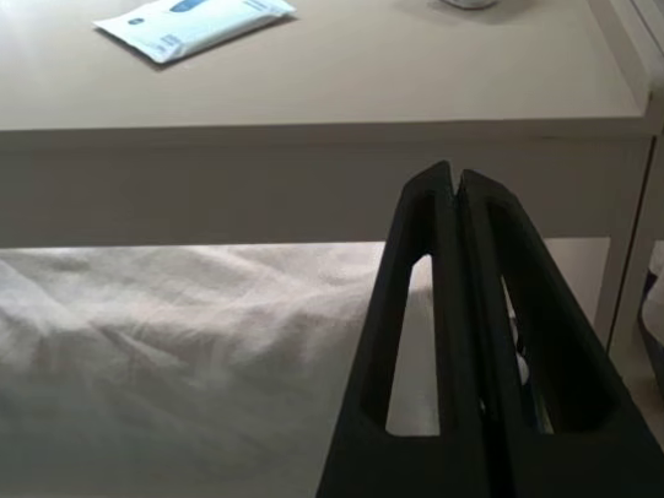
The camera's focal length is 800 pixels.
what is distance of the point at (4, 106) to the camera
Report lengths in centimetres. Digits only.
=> 53.1
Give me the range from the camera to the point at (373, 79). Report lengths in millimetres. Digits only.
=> 533
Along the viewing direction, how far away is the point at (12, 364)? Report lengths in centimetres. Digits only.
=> 84.3
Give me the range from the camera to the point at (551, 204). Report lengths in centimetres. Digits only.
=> 53.1
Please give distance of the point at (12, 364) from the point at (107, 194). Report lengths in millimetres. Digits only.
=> 386
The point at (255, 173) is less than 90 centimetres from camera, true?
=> yes
